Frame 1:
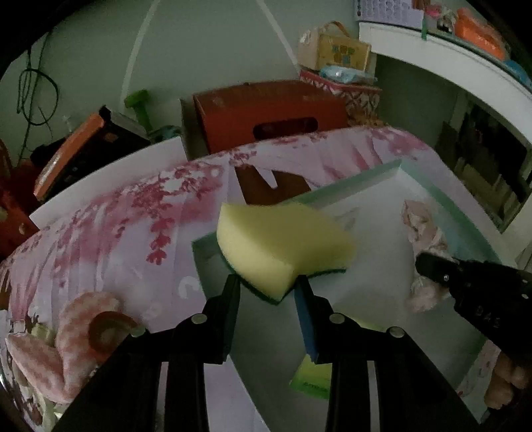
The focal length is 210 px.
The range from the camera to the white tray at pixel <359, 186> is 22.2 centimeters.
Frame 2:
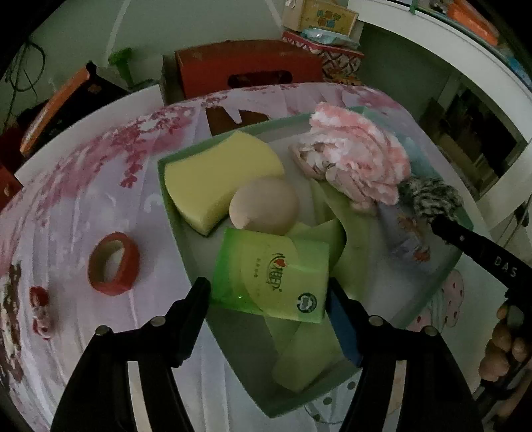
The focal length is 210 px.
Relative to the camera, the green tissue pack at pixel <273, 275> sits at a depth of 9.7 centimeters.
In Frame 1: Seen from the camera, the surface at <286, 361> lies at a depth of 12.7 centimeters.
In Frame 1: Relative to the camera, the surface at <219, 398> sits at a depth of 11.0 centimeters.
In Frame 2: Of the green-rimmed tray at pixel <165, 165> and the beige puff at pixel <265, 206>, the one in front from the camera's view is the beige puff.
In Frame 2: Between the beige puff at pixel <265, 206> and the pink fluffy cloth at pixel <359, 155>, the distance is 8.4 centimeters.
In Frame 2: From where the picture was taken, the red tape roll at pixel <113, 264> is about 14.8 centimeters away.
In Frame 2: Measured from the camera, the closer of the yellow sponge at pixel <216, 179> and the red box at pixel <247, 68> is the yellow sponge.
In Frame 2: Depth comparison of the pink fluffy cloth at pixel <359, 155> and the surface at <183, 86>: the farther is the surface at <183, 86>.
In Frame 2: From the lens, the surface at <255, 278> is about 9.7 centimeters away.
